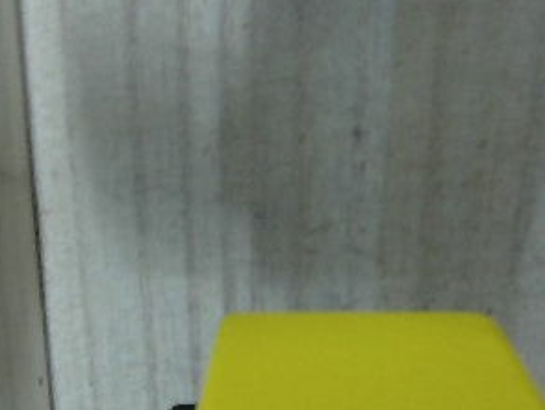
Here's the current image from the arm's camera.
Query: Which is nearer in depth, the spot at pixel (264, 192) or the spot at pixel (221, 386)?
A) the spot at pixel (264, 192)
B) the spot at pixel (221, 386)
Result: B) the spot at pixel (221, 386)
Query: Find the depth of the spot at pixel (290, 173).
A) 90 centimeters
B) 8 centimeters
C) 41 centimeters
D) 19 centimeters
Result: D) 19 centimeters
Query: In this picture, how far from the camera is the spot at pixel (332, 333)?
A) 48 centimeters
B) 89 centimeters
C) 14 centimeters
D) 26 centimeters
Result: C) 14 centimeters
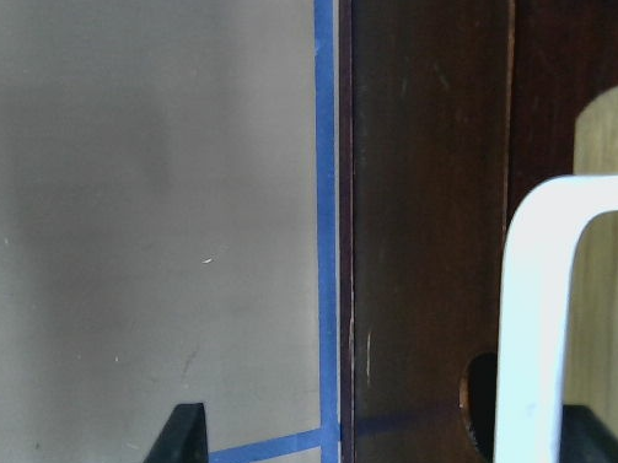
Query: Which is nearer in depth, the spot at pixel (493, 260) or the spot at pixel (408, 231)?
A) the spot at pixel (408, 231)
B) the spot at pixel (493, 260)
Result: B) the spot at pixel (493, 260)
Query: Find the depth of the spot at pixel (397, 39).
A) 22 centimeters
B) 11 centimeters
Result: A) 22 centimeters
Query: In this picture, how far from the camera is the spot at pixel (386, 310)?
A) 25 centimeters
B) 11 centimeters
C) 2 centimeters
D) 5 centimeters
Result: A) 25 centimeters
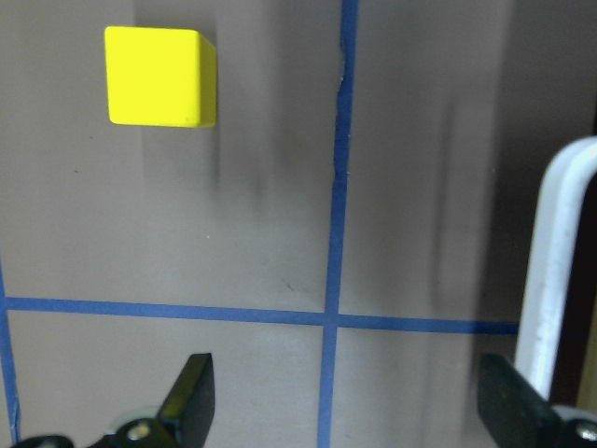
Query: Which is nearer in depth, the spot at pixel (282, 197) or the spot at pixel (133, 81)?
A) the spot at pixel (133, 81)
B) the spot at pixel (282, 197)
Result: A) the spot at pixel (133, 81)
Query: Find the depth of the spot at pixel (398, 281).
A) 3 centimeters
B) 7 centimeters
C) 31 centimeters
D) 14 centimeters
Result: C) 31 centimeters
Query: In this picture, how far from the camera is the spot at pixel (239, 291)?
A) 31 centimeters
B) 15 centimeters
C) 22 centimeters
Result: A) 31 centimeters
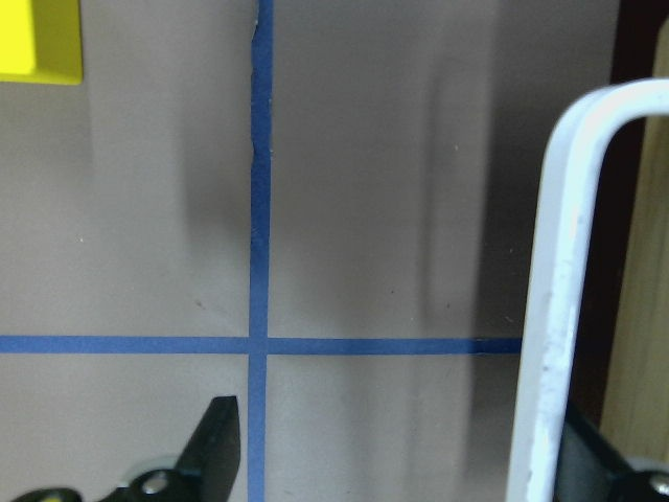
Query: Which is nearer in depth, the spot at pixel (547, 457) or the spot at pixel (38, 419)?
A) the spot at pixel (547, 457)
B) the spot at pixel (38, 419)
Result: A) the spot at pixel (547, 457)
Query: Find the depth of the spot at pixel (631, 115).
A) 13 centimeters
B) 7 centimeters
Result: A) 13 centimeters
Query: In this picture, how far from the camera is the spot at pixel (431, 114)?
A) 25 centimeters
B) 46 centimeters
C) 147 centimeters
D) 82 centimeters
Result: A) 25 centimeters
